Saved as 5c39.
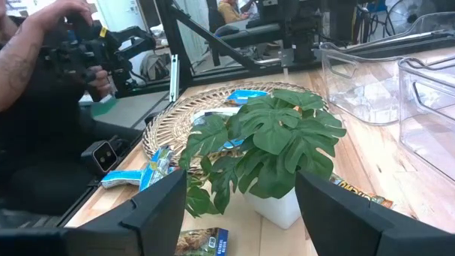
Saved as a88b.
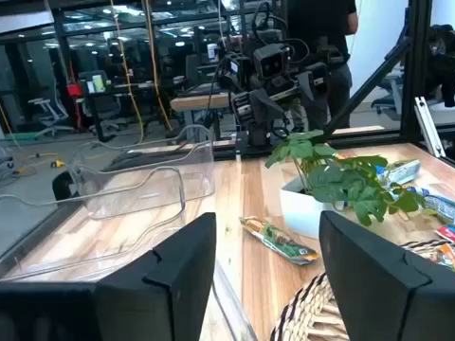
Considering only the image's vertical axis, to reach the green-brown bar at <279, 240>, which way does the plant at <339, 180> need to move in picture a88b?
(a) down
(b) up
(a) down
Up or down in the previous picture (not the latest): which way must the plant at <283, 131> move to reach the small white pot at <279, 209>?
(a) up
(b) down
(b) down
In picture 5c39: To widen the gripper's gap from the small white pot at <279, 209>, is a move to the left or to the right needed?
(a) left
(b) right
(a) left
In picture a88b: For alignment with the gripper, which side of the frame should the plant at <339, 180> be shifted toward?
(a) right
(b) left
(b) left
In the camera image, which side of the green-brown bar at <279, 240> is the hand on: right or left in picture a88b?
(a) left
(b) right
(a) left
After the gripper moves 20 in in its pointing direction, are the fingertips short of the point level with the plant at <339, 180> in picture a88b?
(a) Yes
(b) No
(b) No
